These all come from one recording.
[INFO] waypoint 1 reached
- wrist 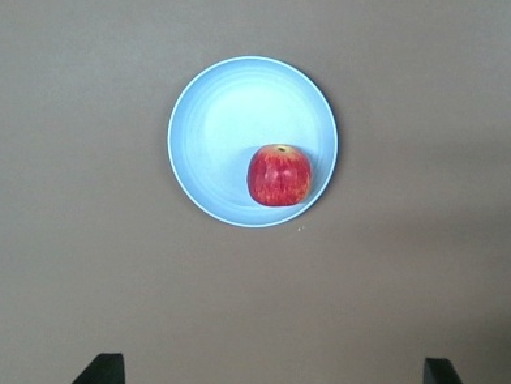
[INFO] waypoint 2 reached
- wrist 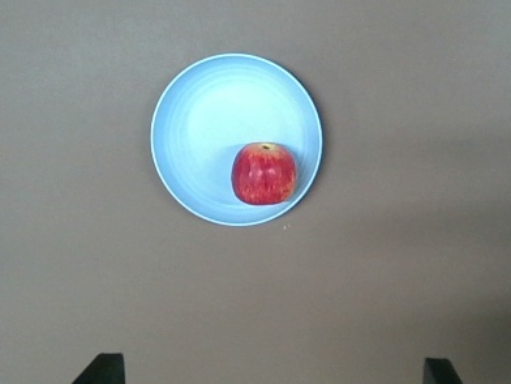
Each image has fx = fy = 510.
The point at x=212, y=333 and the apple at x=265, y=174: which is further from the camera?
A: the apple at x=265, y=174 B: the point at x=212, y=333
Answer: B
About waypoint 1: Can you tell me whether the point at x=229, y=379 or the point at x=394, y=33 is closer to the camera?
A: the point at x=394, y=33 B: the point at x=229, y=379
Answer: A
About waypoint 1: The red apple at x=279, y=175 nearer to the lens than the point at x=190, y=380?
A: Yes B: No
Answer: A
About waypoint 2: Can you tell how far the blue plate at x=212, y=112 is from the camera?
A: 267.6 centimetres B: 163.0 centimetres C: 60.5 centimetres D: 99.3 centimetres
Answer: C
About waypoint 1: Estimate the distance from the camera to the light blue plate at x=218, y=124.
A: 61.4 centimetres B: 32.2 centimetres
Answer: A
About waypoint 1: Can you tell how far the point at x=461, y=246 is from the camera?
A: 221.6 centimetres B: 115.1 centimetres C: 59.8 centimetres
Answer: C
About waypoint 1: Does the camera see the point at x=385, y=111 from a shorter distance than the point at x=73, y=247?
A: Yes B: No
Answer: A
